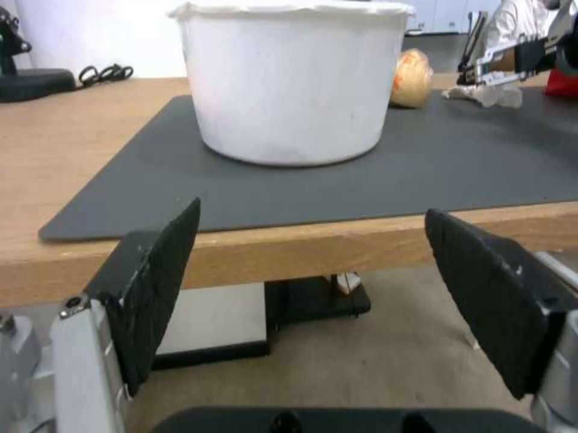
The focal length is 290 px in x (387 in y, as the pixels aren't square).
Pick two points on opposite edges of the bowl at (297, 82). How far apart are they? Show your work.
True size ≈ 16.9 cm
Opposite edges: (189, 82), (392, 82)
Size in the image = 392 - 189 = 203 px
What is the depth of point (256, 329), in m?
1.066
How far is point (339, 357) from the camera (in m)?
1.076
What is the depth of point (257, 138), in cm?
22.2
